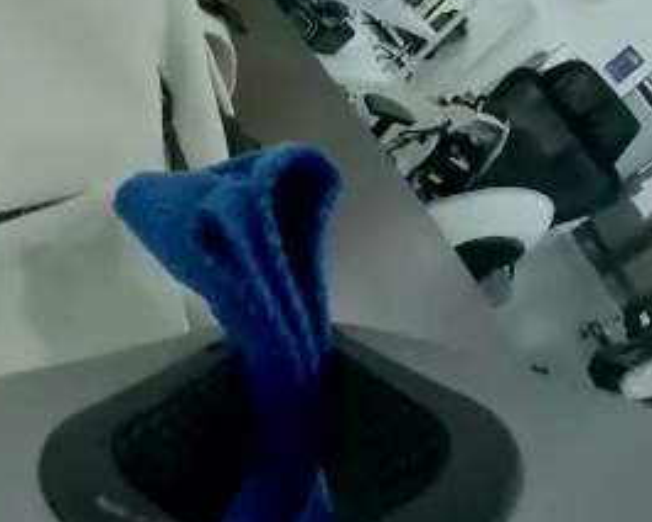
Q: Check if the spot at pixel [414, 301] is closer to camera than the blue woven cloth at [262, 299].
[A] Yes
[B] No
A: B
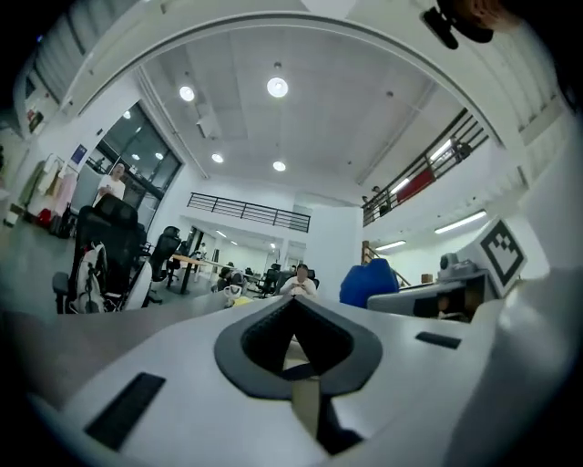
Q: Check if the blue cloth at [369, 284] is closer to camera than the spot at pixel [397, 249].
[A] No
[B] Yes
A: B
